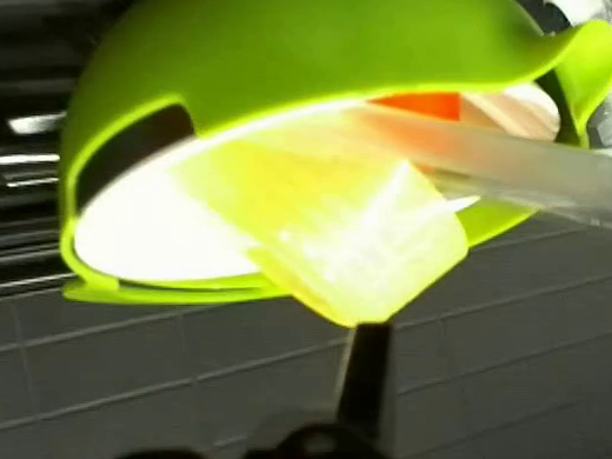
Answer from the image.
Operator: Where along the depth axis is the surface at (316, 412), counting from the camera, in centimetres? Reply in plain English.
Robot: Around 62.6 centimeters.
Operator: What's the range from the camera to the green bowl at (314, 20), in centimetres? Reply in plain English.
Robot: I'd estimate 23.8 centimeters.
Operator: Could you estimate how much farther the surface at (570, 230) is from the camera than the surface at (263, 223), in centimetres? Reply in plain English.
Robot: I'd say 45.8 centimeters.
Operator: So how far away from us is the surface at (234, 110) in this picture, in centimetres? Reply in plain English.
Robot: Roughly 23.3 centimeters.
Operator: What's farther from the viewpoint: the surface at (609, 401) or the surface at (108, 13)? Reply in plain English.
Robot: That would be the surface at (609, 401).
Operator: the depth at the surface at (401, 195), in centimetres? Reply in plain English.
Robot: Depth: 26.4 centimeters.
